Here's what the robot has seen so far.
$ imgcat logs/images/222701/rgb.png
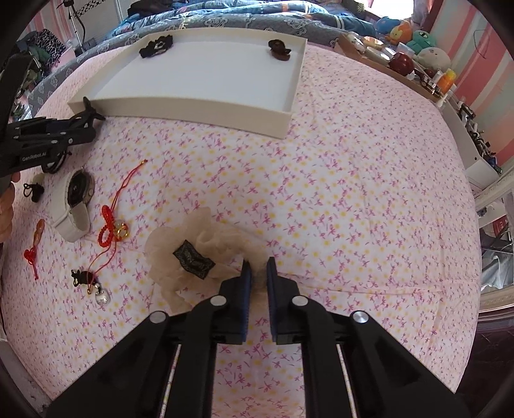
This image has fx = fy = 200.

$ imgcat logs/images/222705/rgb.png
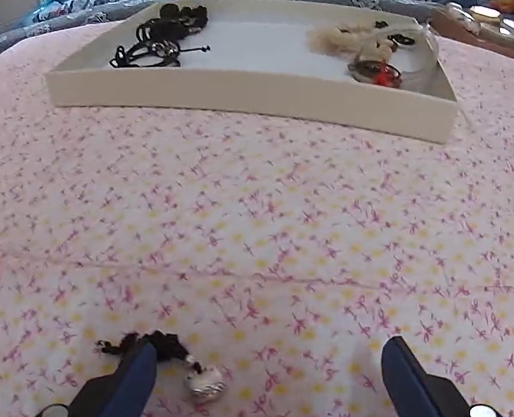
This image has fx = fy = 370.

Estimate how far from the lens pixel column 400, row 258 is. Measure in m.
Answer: 0.161 m.
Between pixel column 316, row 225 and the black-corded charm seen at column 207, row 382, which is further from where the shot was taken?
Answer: Pixel column 316, row 225.
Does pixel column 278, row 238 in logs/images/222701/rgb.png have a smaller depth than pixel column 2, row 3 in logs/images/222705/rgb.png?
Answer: Yes.
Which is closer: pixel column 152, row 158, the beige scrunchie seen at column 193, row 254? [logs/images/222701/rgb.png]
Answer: The beige scrunchie seen at column 193, row 254.
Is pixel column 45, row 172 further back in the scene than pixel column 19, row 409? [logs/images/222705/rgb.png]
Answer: Yes.
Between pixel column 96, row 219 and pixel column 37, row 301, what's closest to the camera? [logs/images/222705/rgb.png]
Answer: Pixel column 37, row 301.
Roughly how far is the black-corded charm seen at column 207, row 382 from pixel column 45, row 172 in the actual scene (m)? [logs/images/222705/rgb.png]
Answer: 0.181 m.
